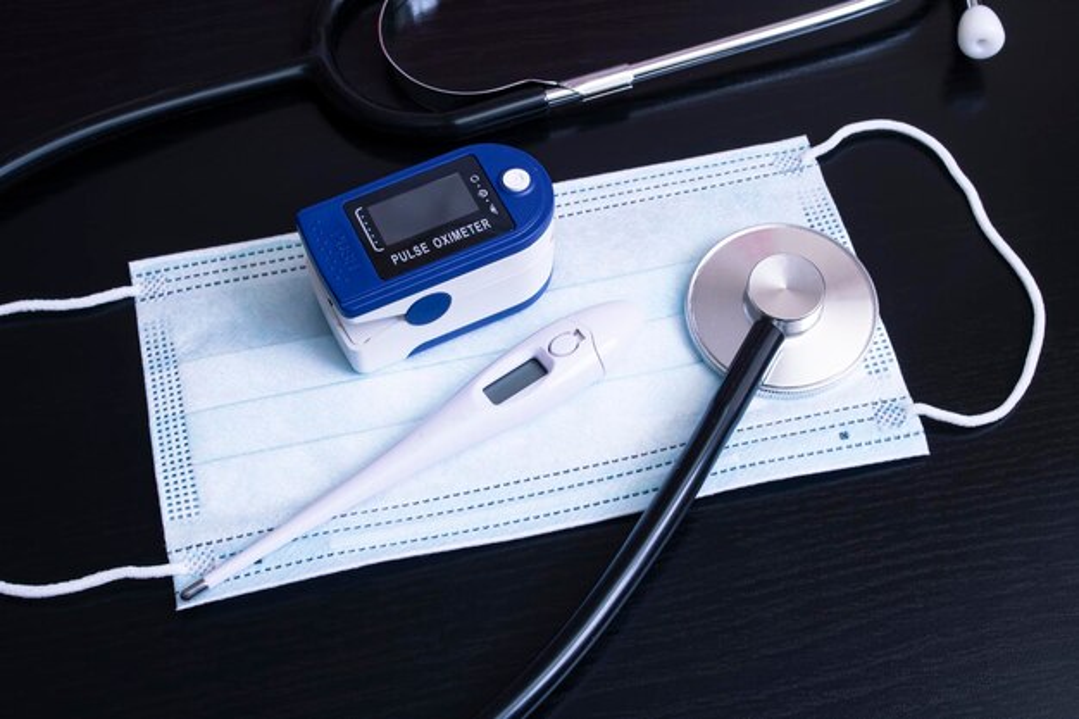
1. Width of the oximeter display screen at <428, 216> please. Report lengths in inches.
0.8 inches
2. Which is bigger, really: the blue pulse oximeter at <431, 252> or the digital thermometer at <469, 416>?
the digital thermometer
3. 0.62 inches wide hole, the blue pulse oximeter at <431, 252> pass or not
no
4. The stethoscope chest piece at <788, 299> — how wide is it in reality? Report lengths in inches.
1.8 inches
